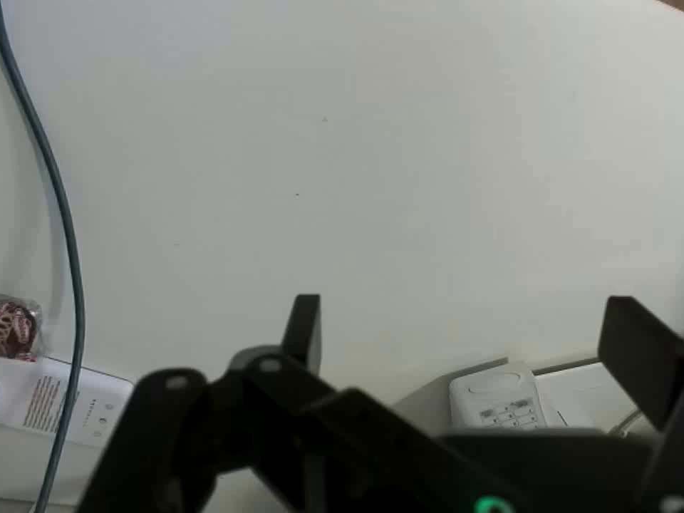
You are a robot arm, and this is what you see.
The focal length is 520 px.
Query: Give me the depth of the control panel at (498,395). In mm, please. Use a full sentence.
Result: The z-distance from the camera to the control panel at (498,395) is 616 mm.
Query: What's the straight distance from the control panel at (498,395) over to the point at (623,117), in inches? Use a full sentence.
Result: The vector from the control panel at (498,395) to the point at (623,117) has a length of 13 in.
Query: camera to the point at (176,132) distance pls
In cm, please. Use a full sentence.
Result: The point at (176,132) lies at roughly 51 cm from the camera.
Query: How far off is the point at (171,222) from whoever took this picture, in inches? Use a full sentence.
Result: Looking through the camera, the point at (171,222) is about 22 in away.
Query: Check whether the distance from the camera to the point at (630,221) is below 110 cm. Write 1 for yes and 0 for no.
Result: 1
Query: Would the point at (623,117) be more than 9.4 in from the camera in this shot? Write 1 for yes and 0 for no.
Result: 1
